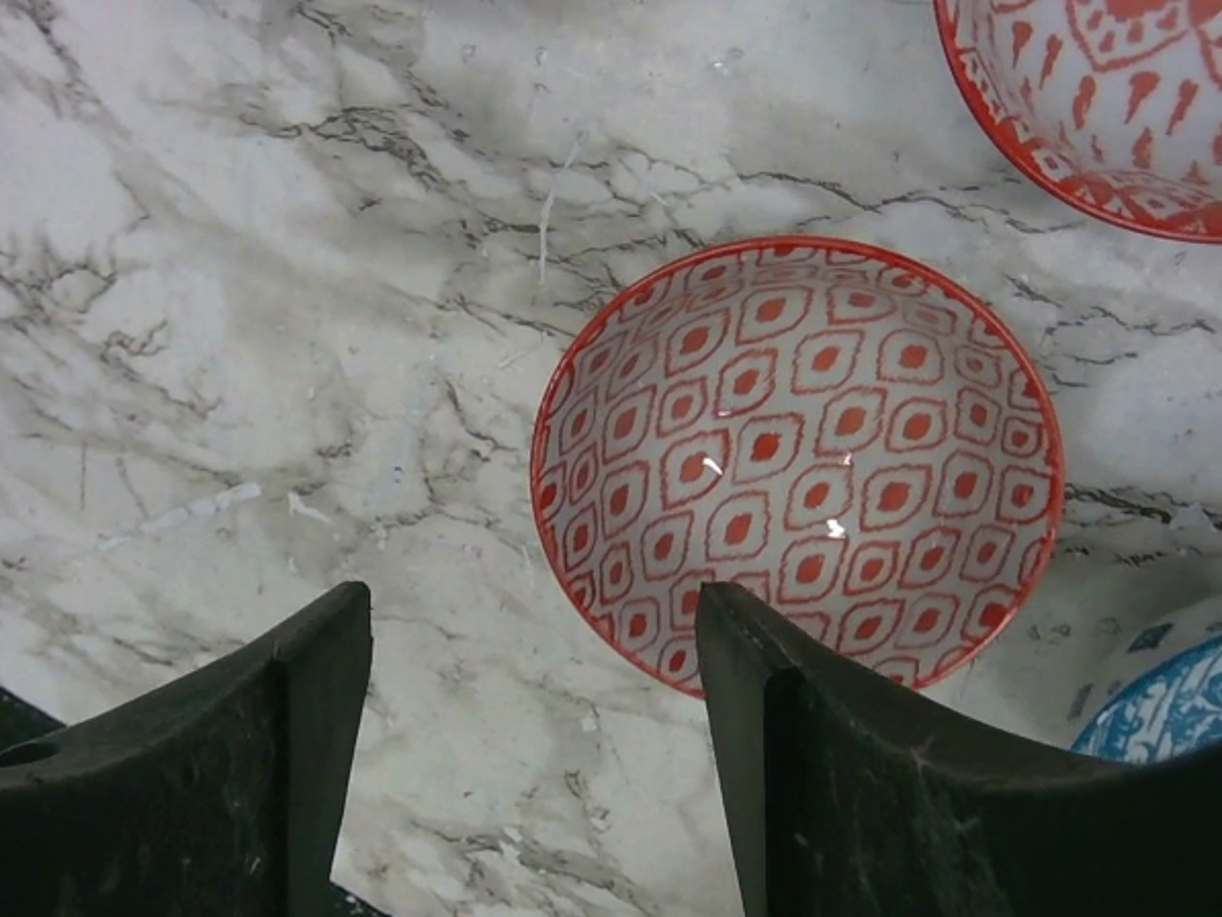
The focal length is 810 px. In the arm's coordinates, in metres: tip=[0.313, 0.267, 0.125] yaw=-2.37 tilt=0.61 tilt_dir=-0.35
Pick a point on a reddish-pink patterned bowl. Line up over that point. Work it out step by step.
Reddish-pink patterned bowl: pixel (793, 418)
Spot straight below the gripper: (629, 465)
Gap right in the picture ≈ 0.044 m
Gap up in the picture ≈ 0.012 m
Picture right, in the arm's axes = (cos(yaw), sin(yaw)) = (cos(-2.37), sin(-2.37)) = (-0.717, -0.697)
Picture up, in the arm's axes = (-sin(yaw), cos(yaw)) = (0.697, -0.717)
Move = gap right · picture right + gap up · picture up = 0.044 · (-0.717, -0.697) + 0.012 · (0.697, -0.717) = (-0.023, -0.039) m
Target = tip + move = (0.313, 0.267) + (-0.023, -0.039) = (0.290, 0.228) m
Length of the move = √((-0.023)² + (-0.039)²) = 0.045 m
Already lined up (within 0.02 m)? 0.045 ≥ 0.02, so no
